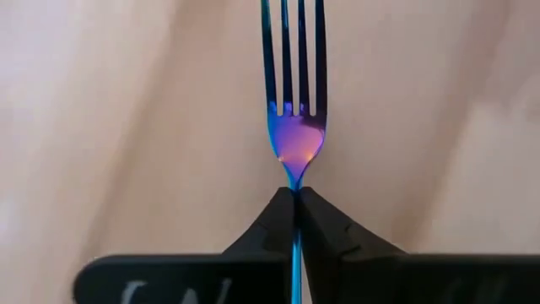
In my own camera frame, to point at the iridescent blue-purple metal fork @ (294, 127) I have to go up.
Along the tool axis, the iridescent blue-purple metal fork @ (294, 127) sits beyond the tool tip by 6mm.
